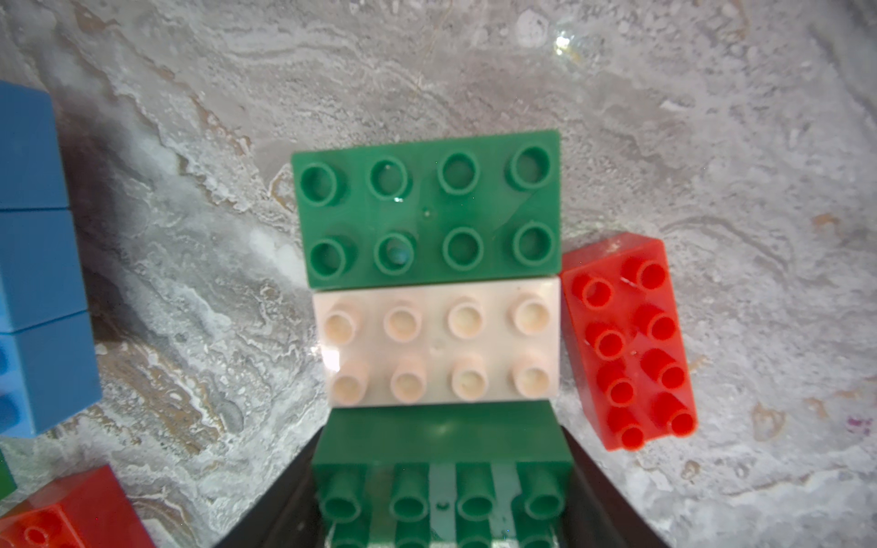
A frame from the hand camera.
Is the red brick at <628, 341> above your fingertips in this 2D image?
yes
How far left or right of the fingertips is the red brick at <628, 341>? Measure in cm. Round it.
right by 6 centimeters
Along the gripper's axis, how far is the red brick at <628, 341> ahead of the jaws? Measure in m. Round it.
around 0.02 meters
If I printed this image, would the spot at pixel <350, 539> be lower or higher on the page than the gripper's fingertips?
lower
